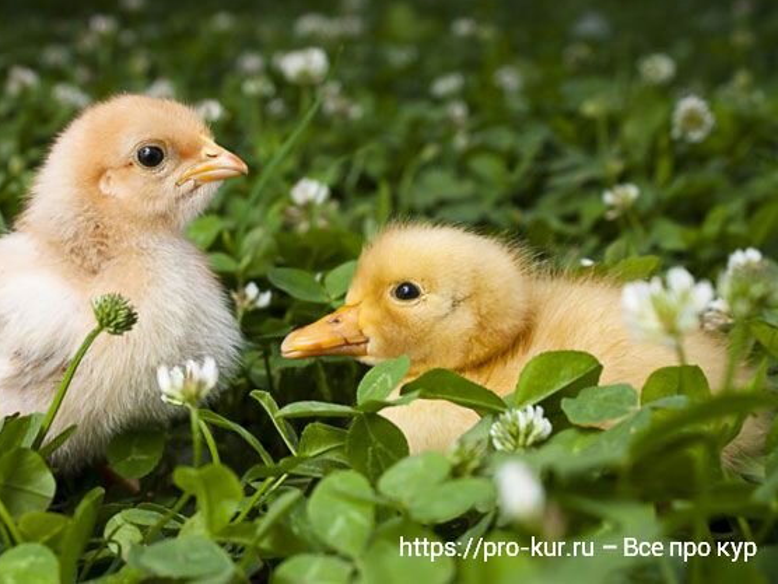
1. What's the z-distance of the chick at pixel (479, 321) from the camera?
Approximately 42.4 centimetres.
